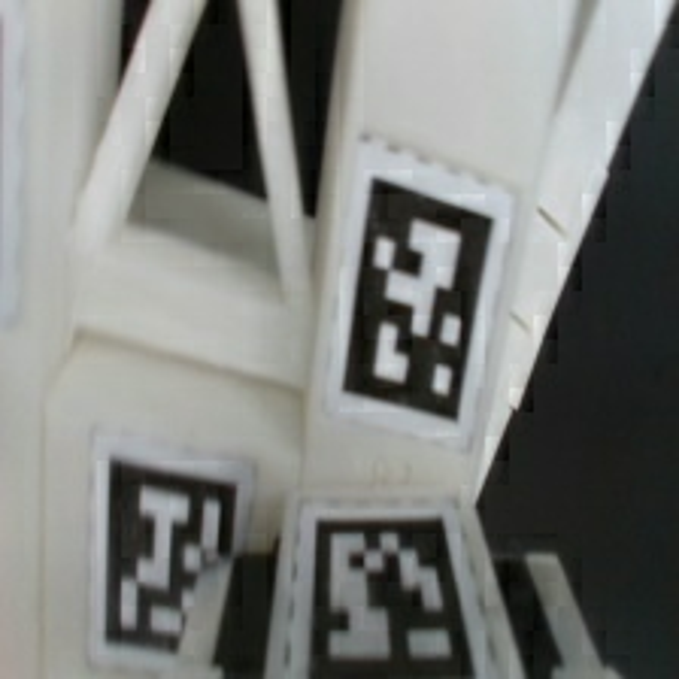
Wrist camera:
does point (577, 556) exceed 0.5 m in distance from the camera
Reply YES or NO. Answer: NO
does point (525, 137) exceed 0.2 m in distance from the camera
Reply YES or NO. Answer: NO
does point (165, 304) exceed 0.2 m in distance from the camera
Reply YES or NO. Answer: NO
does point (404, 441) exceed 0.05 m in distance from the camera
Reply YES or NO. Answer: YES
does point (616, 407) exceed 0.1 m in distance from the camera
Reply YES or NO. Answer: YES
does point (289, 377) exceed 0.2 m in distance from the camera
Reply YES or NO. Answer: NO
